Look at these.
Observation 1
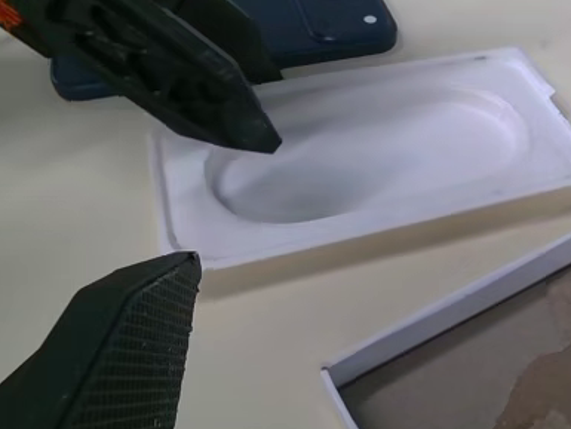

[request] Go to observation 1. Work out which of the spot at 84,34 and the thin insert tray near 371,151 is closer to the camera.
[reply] the spot at 84,34
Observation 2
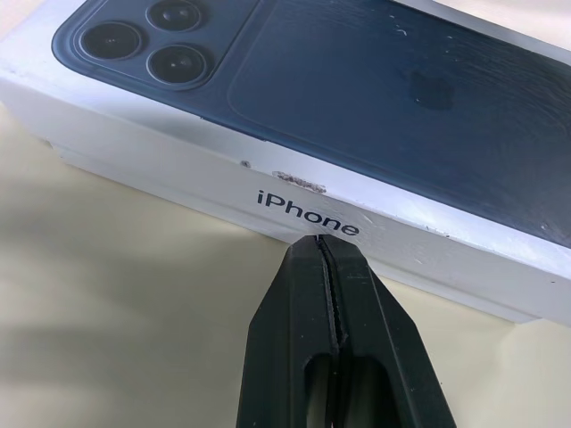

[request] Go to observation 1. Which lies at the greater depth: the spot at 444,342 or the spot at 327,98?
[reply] the spot at 327,98
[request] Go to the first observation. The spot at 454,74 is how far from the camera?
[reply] roughly 10.6 inches
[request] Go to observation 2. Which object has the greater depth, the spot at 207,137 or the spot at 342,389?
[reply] the spot at 207,137
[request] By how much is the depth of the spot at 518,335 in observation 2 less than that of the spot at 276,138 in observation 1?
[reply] 2.9 inches
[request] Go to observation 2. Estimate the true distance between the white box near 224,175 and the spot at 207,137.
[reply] roughly 0.4 inches
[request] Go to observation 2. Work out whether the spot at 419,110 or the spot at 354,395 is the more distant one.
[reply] the spot at 419,110
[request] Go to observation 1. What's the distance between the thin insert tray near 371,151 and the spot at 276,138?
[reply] roughly 2.6 inches
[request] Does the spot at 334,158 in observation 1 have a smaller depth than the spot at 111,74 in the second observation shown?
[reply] nope
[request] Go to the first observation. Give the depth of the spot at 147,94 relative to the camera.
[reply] roughly 7.4 inches
